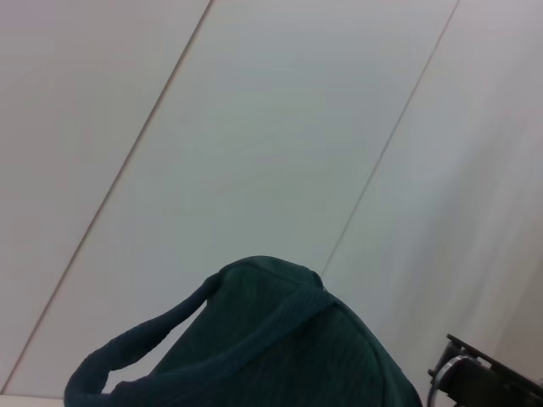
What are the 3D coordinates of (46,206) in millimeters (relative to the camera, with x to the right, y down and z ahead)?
(-176, 1, 417)

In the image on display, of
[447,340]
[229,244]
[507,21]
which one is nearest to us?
[229,244]

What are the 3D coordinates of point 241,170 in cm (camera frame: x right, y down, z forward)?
(-2.6, -3.7, 55.0)

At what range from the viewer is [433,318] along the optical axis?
42.84 inches

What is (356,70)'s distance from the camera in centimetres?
63.2

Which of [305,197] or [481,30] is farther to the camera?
[481,30]

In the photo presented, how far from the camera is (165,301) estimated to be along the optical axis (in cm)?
53.5

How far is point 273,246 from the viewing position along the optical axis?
2.064 ft

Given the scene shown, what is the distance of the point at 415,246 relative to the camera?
0.907m

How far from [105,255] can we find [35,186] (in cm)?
9.3

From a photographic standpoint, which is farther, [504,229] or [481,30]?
[504,229]

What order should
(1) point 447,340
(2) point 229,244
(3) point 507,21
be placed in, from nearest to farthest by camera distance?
1. (2) point 229,244
2. (3) point 507,21
3. (1) point 447,340

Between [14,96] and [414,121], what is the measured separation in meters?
0.556

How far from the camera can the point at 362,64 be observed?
0.636 metres

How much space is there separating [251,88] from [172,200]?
0.139 m

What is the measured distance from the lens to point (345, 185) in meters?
0.694

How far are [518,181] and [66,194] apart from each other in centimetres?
103.8

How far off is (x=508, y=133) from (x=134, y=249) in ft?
2.720

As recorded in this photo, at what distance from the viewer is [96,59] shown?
1.343 feet

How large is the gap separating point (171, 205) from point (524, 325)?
143.4cm

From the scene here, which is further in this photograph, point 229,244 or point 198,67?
point 229,244

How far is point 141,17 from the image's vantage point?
16.74 inches

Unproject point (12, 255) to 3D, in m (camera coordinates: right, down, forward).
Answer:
(-0.199, 0.039, 0.410)
